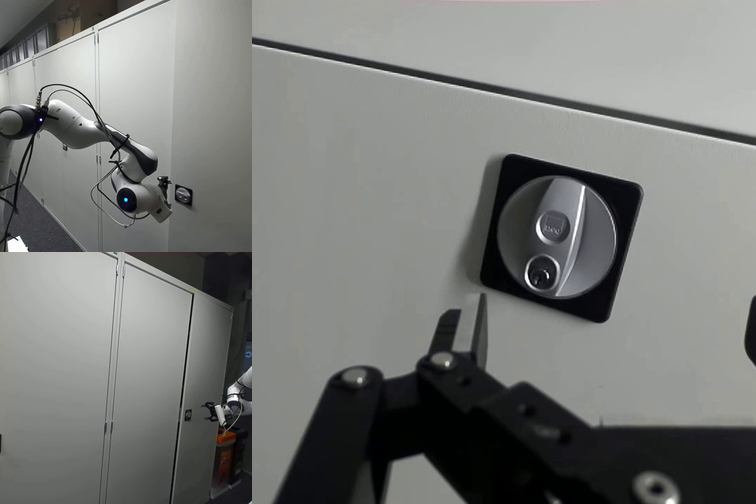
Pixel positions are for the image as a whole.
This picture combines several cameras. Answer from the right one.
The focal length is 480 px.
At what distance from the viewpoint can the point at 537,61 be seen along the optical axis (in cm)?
30.5

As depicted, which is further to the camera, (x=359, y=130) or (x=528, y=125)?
(x=359, y=130)

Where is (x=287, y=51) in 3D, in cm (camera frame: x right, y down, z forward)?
(-15.4, -14.3, 34.8)

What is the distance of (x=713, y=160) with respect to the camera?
0.834ft

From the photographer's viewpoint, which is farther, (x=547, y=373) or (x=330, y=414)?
(x=547, y=373)

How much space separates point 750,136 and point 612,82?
86mm

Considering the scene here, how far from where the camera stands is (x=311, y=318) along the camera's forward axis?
374 mm

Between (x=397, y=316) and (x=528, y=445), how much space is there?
275 mm

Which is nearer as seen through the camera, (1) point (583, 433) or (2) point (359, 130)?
(1) point (583, 433)

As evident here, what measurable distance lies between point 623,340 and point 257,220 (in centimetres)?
28.8

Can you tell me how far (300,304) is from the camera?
14.76 inches

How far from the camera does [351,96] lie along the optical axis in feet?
1.084

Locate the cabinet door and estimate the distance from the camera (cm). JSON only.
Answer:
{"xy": [291, 224], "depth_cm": 36.6}

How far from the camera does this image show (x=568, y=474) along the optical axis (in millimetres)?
75

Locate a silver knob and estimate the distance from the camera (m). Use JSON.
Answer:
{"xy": [558, 236], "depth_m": 0.278}

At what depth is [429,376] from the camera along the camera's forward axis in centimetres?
11.1

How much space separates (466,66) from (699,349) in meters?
0.232

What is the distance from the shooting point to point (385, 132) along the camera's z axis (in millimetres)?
325

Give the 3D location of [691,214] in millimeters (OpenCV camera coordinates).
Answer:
(104, -21, 263)
